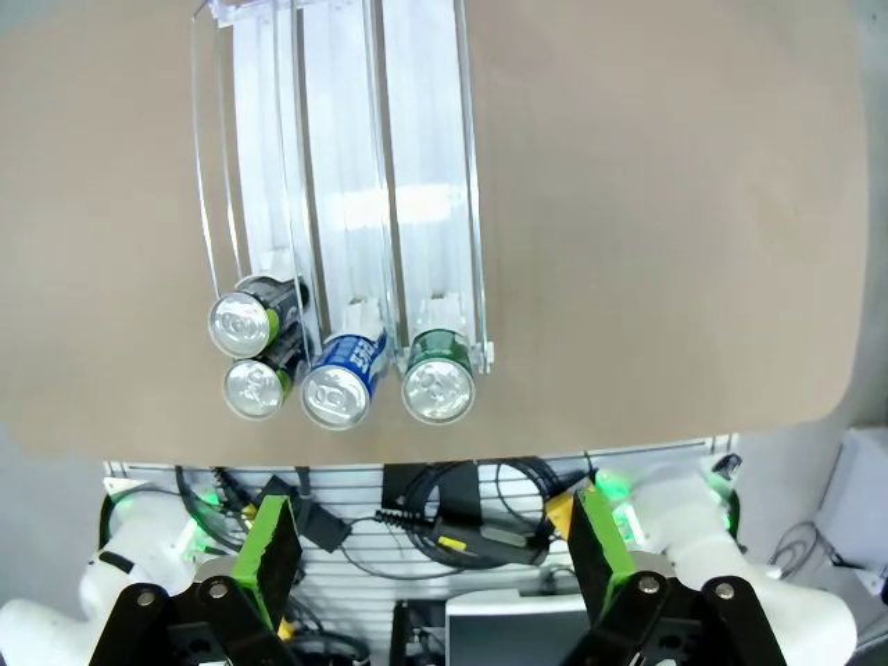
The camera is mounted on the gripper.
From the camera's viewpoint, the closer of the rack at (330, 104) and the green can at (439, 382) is the green can.
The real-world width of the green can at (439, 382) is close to 5 cm.
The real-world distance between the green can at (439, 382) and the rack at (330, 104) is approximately 27 cm.
